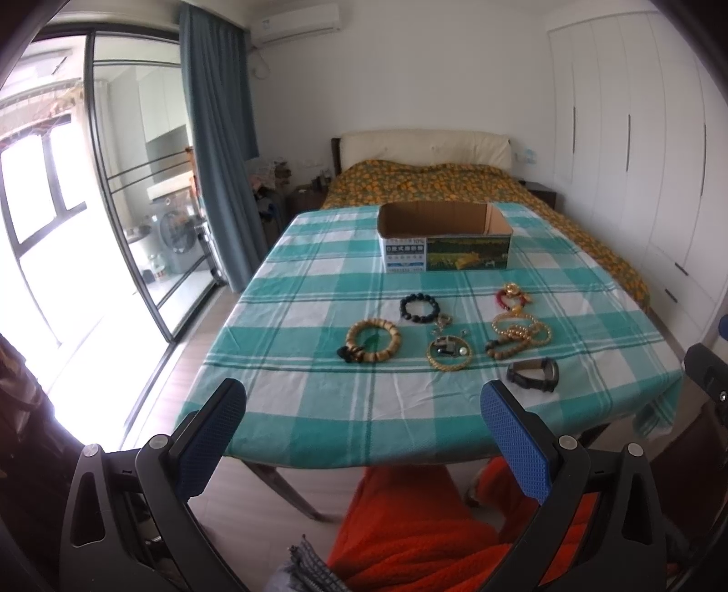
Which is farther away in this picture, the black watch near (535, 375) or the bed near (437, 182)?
the bed
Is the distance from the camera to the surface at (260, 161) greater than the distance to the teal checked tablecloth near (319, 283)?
yes
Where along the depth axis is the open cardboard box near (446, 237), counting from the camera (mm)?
527 millimeters
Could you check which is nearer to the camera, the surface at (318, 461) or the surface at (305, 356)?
the surface at (318, 461)
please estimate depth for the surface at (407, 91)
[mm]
2067 millimeters
